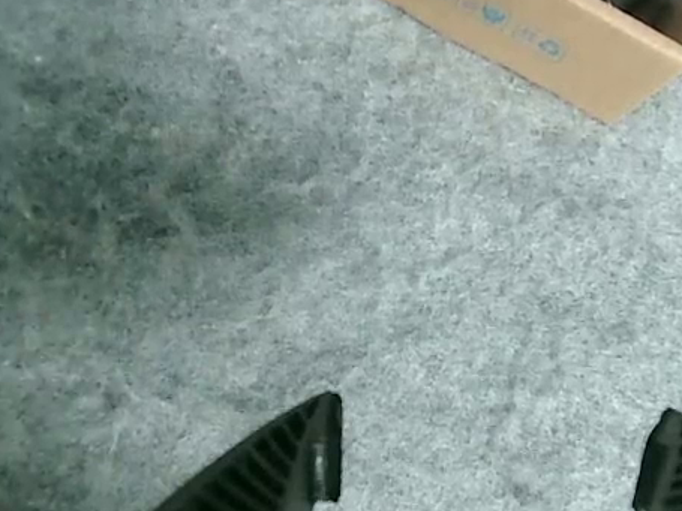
Operator: How far from the camera would you say the spot at column 609, row 297 is?
A) 9.4 inches B) 3.3 inches C) 4.7 inches D) 6.6 inches
Robot: A
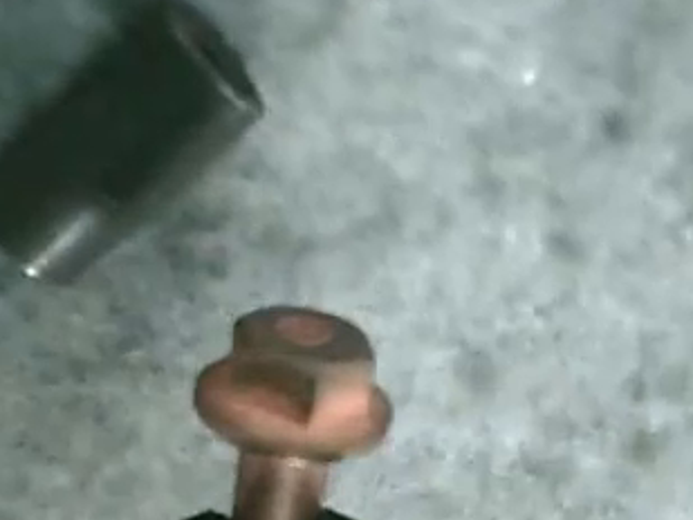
Operator: How far from the camera would you say the spot at column 207, row 79 is?
A) 8.3 inches B) 25.1 inches C) 14.4 inches D) 4.8 inches
Robot: D
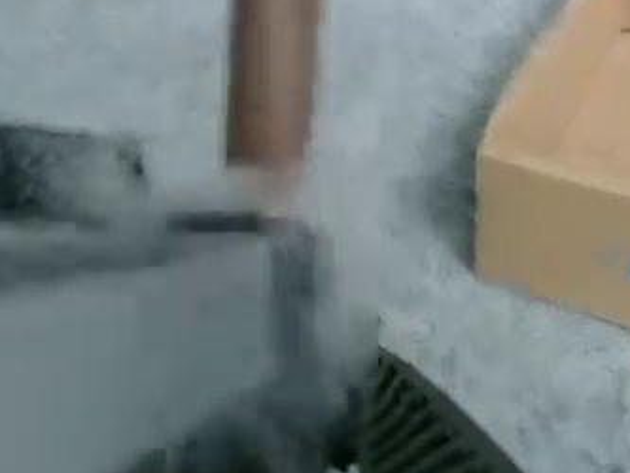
Operator: How far from the camera would you say the spot at column 420, row 405 is?
A) 4.1 inches B) 6.0 inches C) 8.9 inches
Robot: A
